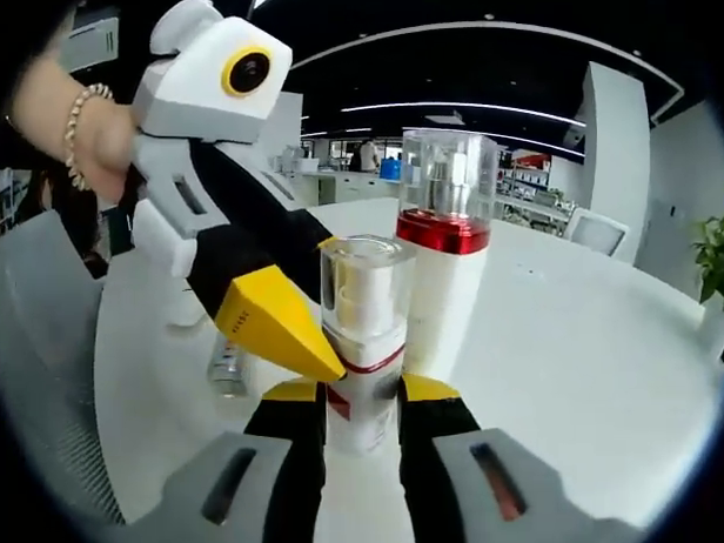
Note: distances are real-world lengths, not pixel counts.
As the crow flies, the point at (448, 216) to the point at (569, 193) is 6.380 m.
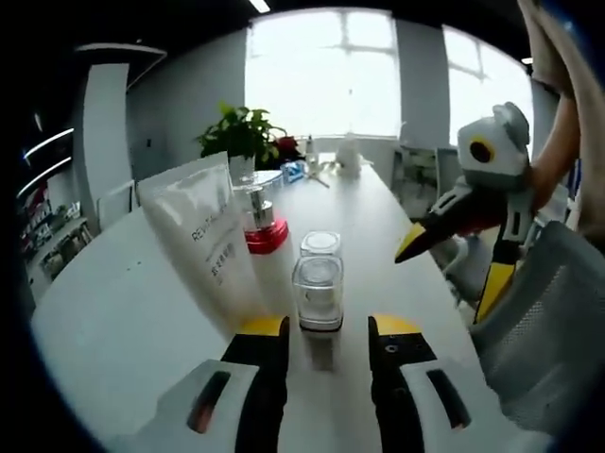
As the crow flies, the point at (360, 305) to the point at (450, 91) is 2.594 m.
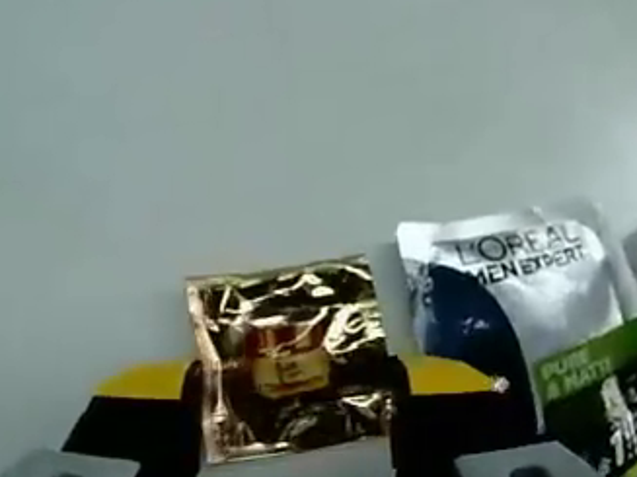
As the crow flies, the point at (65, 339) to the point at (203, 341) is 0.052 m.
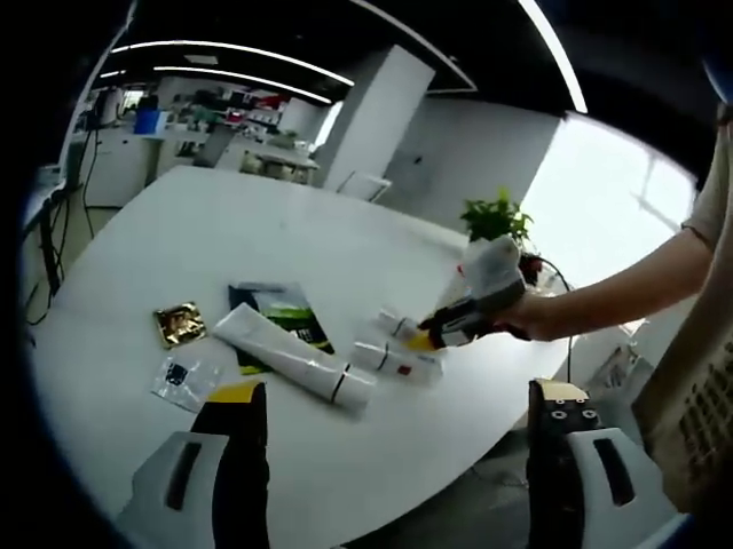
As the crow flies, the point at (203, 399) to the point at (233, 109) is 5.338 m.
